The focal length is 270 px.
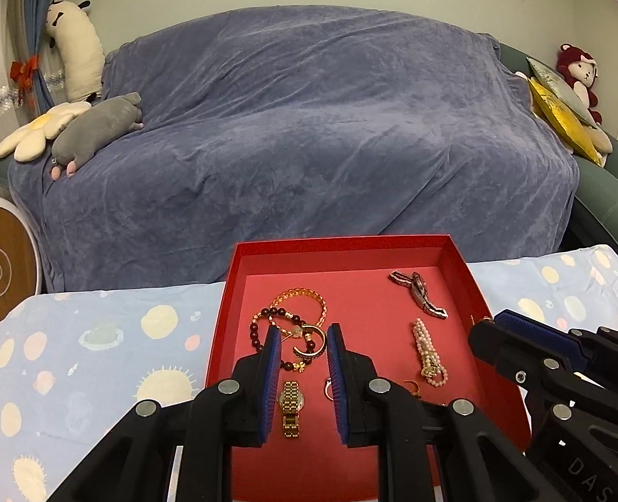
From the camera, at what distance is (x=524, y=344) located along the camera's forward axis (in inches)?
3.18

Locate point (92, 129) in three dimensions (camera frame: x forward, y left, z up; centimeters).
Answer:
(69.6, 78.1, 46.0)

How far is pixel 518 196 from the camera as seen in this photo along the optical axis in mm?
710

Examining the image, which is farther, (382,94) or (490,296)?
(382,94)

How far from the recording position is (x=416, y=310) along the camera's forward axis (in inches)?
10.62

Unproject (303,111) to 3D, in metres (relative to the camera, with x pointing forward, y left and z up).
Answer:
(0.815, 0.017, 0.453)

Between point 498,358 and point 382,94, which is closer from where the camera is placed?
point 498,358

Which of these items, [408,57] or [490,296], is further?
[408,57]

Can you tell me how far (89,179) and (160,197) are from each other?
11.78 inches

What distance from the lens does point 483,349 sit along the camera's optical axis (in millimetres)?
103

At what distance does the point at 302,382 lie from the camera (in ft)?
0.723

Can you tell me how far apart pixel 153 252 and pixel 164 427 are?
33.16 inches

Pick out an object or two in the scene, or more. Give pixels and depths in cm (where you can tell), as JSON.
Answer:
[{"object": "gold watch", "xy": [290, 408], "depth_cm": 19.4}, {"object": "red tray", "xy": [340, 241], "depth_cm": 28.9}, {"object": "dark beaded bracelet", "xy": [260, 323]}, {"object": "gold hoop earring", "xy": [318, 350]}]

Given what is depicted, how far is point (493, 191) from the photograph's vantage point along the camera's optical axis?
0.704 metres

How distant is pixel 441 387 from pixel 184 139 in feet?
2.833

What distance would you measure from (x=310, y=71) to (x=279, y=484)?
3.676 feet

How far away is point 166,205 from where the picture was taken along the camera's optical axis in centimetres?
69.7

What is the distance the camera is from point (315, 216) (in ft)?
2.399
